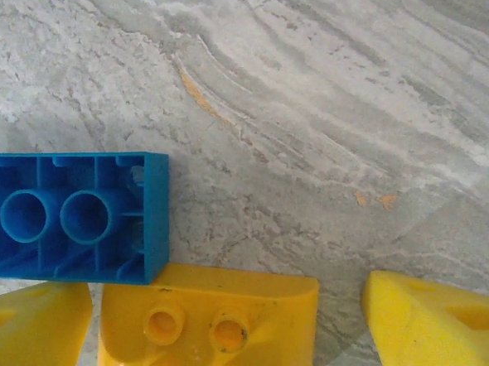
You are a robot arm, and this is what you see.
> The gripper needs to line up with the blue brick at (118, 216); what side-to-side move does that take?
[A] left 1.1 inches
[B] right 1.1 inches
[A] left 1.1 inches
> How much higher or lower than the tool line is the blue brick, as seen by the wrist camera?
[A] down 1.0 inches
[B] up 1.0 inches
[B] up 1.0 inches
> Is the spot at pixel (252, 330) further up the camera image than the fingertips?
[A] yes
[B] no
[B] no
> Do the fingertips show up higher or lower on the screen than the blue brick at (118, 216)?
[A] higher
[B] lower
[B] lower
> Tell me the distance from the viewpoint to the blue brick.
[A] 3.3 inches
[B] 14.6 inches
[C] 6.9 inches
[A] 3.3 inches
